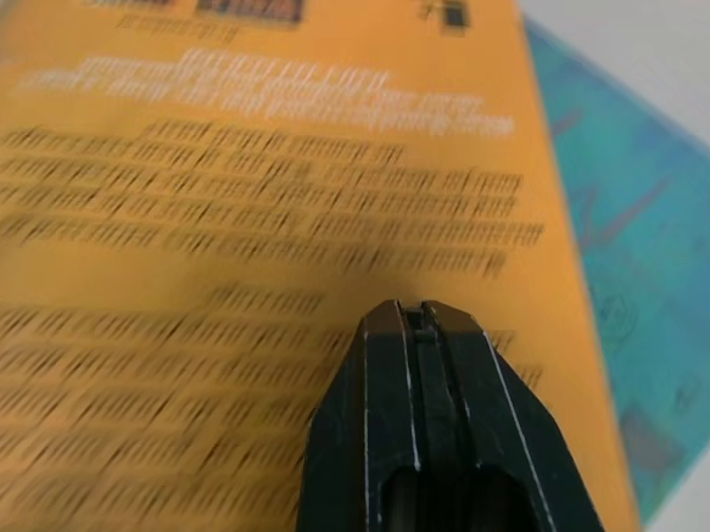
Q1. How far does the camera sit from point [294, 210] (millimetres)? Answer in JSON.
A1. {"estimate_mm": 108}

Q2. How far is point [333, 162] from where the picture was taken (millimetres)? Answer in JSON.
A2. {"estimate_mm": 115}

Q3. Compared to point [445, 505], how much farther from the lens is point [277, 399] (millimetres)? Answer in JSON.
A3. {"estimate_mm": 28}

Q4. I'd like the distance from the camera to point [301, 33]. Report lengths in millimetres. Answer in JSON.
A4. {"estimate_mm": 133}

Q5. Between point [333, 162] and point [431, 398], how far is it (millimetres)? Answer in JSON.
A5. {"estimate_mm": 68}

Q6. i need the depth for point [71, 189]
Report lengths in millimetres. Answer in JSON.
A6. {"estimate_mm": 107}

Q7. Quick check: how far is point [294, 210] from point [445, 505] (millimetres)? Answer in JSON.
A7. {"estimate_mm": 69}

